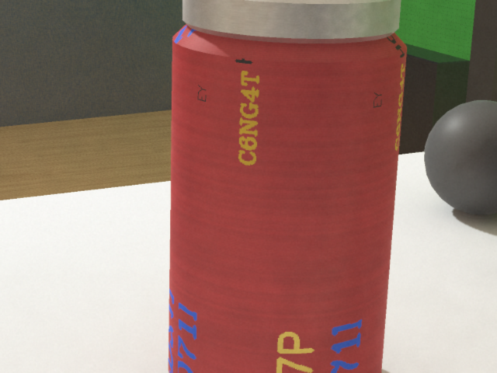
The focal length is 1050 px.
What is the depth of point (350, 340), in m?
0.37
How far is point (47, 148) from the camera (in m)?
3.63
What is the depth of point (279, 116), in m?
0.34
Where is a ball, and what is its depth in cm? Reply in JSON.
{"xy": [465, 157], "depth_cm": 58.4}
